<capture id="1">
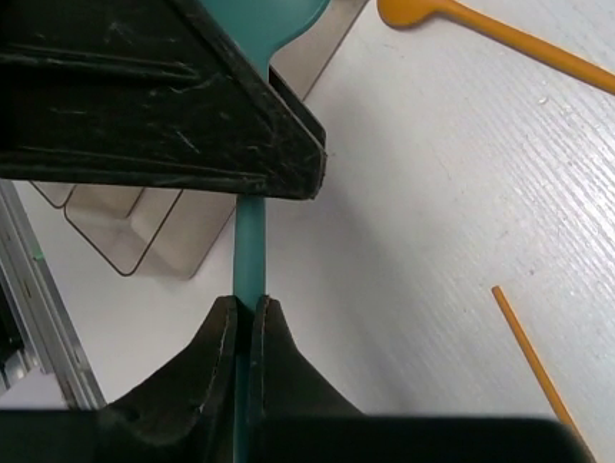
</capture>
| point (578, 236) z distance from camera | 28.5 centimeters |
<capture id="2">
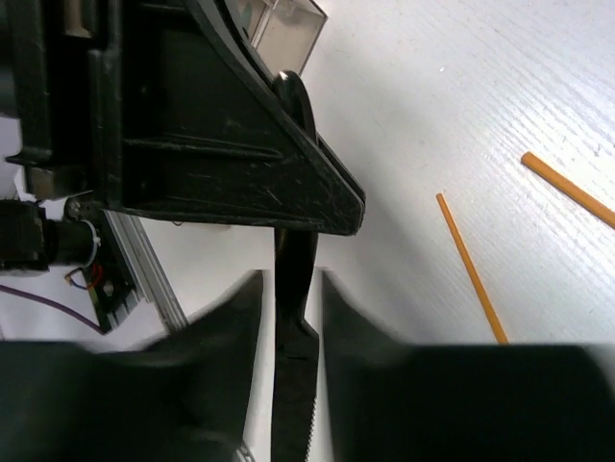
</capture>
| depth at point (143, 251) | 47.1 centimeters |
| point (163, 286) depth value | 44.6 centimeters |
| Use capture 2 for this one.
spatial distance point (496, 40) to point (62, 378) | 30.6 centimeters |
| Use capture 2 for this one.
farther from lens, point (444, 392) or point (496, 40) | point (496, 40) |
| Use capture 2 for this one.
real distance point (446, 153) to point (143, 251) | 37.5 centimeters |
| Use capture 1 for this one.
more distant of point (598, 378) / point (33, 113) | point (598, 378) |
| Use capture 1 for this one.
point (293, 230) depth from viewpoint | 35.4 centimeters |
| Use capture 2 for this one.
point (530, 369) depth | 3.3 centimeters |
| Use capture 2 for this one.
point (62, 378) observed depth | 3.2 centimeters |
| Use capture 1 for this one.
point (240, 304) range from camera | 13.6 centimeters |
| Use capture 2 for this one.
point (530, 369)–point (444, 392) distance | 0.8 centimeters |
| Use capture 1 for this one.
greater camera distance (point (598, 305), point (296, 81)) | point (296, 81) |
